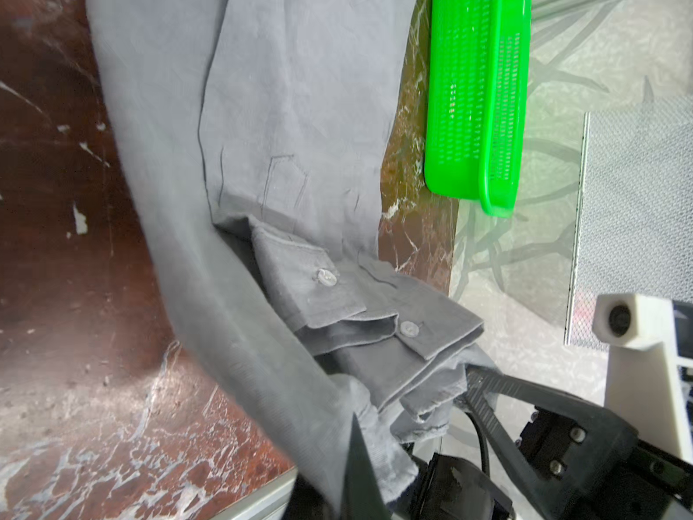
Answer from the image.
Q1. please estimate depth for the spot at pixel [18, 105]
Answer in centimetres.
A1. It's roughly 11.8 cm from the lens.

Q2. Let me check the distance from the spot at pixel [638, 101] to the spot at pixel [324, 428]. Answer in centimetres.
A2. Close to 74.4 cm.

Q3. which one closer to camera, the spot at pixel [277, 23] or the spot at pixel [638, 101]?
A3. The spot at pixel [277, 23] is in front.

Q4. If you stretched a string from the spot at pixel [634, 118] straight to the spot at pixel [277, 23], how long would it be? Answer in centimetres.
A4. That's roughly 62.5 cm.

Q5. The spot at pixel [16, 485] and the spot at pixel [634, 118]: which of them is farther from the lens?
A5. Farther: the spot at pixel [634, 118]

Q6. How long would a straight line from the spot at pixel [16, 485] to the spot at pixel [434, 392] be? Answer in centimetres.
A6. Roughly 20.1 cm in a straight line.

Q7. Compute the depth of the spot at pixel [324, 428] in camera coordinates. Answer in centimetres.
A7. That's 8.0 cm.

